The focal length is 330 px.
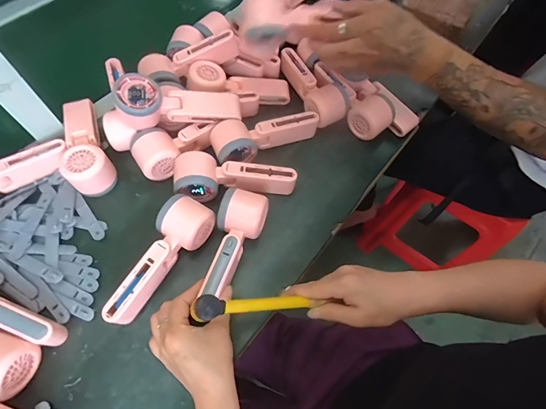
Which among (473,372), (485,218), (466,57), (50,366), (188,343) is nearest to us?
(188,343)

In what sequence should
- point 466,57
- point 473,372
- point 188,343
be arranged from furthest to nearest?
point 473,372 → point 466,57 → point 188,343

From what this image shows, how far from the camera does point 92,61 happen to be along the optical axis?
0.98 metres

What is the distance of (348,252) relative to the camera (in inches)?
48.57

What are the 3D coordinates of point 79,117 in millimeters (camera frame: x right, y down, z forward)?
(-288, -130, 494)

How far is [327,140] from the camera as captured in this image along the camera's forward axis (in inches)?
21.45

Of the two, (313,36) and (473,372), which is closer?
(313,36)

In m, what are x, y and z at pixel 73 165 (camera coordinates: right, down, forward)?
(-0.261, -0.051, 0.433)

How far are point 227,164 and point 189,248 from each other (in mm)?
124

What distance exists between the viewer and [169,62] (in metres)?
0.53

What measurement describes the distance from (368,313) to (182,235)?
0.24 m

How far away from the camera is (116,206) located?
1.539 feet

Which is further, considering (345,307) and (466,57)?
(466,57)

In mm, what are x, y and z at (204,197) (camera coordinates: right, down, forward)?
(-96, -9, 458)

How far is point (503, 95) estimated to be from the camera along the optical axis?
0.41m

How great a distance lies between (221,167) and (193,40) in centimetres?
26.2

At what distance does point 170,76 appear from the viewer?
520 millimetres

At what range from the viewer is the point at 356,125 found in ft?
1.69

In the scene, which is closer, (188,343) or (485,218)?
(188,343)

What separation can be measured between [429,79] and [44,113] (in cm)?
52.5

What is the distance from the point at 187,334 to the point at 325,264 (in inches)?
37.72

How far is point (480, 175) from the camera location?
669mm

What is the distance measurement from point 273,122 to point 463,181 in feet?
1.54
